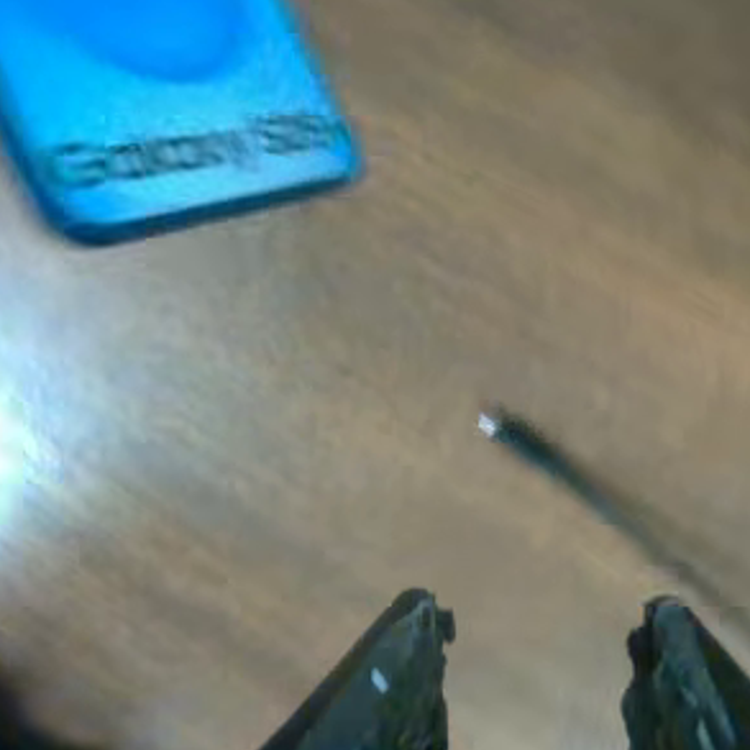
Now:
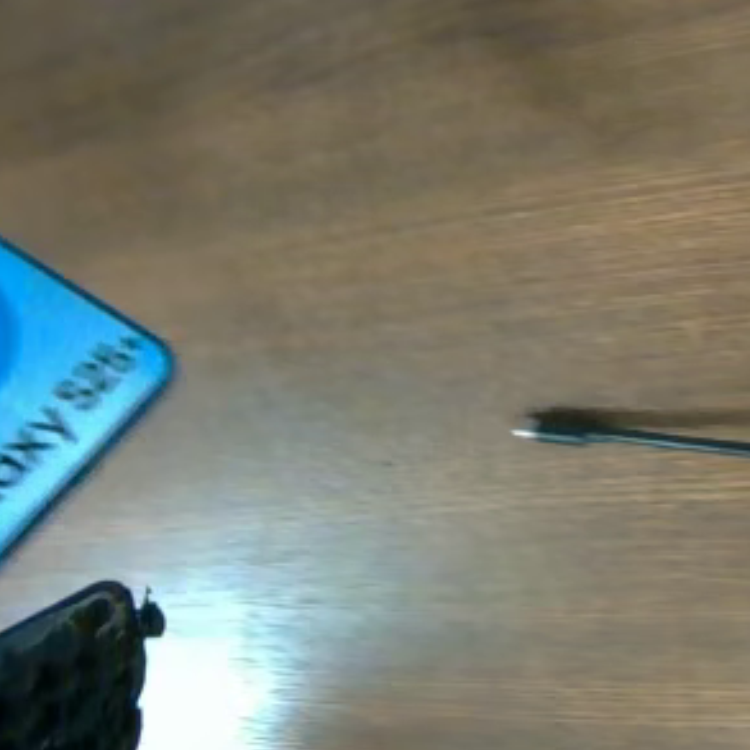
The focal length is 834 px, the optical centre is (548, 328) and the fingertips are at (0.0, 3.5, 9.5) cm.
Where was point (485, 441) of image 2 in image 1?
[444, 406]
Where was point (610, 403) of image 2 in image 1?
[568, 444]
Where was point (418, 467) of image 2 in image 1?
[367, 390]
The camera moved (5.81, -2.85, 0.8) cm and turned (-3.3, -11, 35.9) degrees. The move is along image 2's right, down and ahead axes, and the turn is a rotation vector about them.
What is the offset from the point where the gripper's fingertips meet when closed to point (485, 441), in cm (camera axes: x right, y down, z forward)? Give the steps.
In image 1: (444, 406)
Lens distortion: small
Corrected for the turn = (444, 406) rotated by (3.3, 11, -35.9) degrees = (645, 358)
Shift in x = 645 − 485 = 160 px
Pixels from centre = 645 − 548 = 97 px
Depth = (focal length × move right − pixels from centre × move ahead) / shift = (834 × 5.81 − 97 × 0.8) / 160 = (4845.54 − 77.6) / 160 = 4767.94 / 160 = 29.8 cm
Right of the camera = (x − centre x) × depth / focal length = (485 − 548) × 29.8 / 834 = -2.3 cm
Down from the camera = (y − centre y) × depth / focal length = (441 − 328) × 29.8 / 834 = 4.0 cm
From the fingertips = (right, down, depth) − fingertips = (-2.3, 4.0, 29.8) − (0.0, 3.5, 9.5) = (-2.3, 0.5, 20.3) cm
If I closed now, would that point be between the fingertips? no
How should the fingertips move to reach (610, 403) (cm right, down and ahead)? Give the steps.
In image 1: (568, 444)
Lens distortion: small
Corrected for the turn = (568, 444) rotated by (3.3, 11, -35.9) degrees = (772, 317)
Shift in x = 772 − 610 = 162 px
Pixels from centre = 772 − 548 = 224 px
Depth = (focal length × move right − pixels from centre × move ahead) / shift = (834 × 5.81 − 224 × 0.8) / 162 = (4845.54 − 179.2) / 162 = 4666.34 / 162 = 28.8 cm
Right of the camera = (x − centre x) × depth / focal length = (610 − 548) × 28.8 / 834 = 2.1 cm
Down from the camera = (y − centre y) × depth / focal length = (403 − 328) × 28.8 / 834 = 2.6 cm
From the fingertips = (right, down, depth) − fingertips = (2.1, 2.6, 28.8) − (0.0, 3.5, 9.5) = (2.1, -0.9, 19.3) cm
If I closed now, would that point be between the fingertips? no
